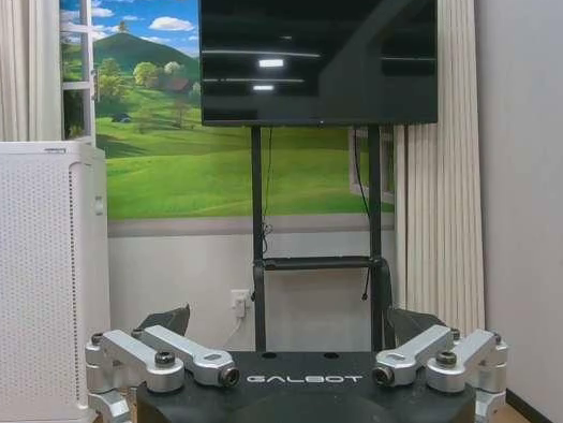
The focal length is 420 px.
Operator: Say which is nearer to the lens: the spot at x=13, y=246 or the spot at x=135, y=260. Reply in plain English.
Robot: That would be the spot at x=13, y=246.
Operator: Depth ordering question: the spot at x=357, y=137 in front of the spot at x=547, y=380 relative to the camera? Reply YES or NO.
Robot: NO.
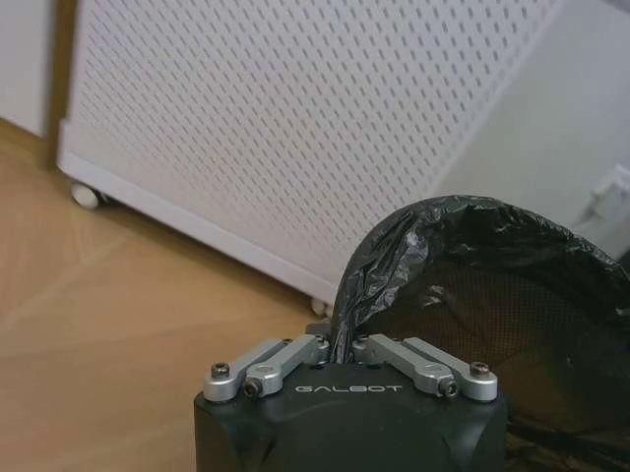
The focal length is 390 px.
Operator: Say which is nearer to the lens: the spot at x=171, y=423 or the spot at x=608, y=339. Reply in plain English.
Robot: That would be the spot at x=608, y=339.
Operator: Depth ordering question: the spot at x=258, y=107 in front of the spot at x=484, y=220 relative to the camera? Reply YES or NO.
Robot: NO.
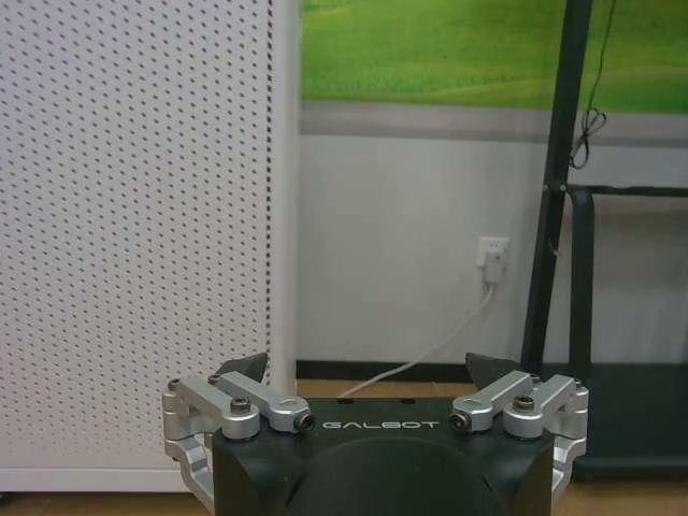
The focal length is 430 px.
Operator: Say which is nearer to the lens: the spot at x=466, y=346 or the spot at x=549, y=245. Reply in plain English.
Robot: That would be the spot at x=549, y=245.
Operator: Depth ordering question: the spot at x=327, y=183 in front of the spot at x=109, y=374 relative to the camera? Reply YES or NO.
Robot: NO.
